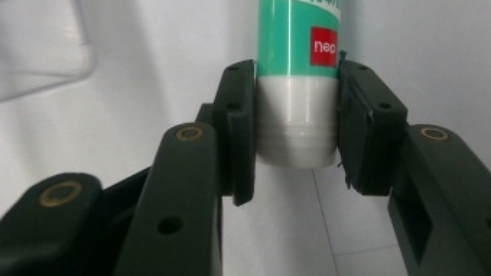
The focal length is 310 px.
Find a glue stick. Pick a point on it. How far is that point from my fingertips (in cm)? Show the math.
Where the fingertips would meet: pixel (286, 103), depth ≈ 10.8 cm
Glue stick: pixel (296, 83), depth ≈ 8.3 cm
Ahead = object depth - fingertip depth = 8.3 - 10.8 = -2.5 cm
Right of the fingertips ≈ 0.2 cm
Down from the fingertips ≈ -0.4 cm
Straight-line distance = √(ahead² + right² + down²) = √((-2.5)² + 0.2² + (-0.4)²) = 2.5 cm
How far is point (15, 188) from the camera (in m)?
0.14
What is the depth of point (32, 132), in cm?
13.7
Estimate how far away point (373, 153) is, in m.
0.07
